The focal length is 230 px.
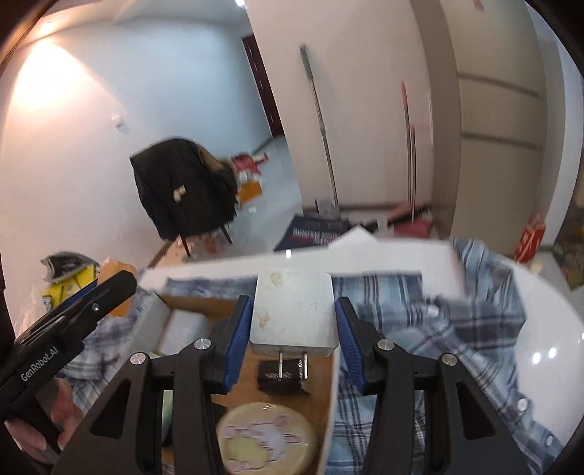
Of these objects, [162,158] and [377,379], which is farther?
[162,158]

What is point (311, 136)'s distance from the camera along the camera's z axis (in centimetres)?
129.4

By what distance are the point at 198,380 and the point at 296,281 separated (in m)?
0.080

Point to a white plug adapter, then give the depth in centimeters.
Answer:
(294,314), 11.3 centimeters

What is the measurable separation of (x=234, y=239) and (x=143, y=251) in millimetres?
857

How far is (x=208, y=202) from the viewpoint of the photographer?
1.268 metres

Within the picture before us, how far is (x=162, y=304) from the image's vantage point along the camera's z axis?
0.268 meters

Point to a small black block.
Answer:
[283, 380]

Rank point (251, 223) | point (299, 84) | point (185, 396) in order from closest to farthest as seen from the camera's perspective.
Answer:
point (185, 396), point (299, 84), point (251, 223)

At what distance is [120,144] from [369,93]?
6.215 feet

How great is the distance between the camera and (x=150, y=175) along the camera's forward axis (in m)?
1.127

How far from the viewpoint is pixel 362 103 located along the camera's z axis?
1.062 metres

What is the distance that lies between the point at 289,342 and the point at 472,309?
0.615ft

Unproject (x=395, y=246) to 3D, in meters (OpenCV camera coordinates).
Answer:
(0.144, 0.003, 0.288)

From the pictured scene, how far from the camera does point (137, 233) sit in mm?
1600

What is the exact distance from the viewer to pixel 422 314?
187 mm

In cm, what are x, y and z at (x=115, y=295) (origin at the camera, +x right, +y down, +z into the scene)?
(-11.5, 3.4, 11.1)

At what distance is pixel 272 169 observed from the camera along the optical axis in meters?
2.732

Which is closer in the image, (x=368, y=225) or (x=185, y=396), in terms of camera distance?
(x=185, y=396)
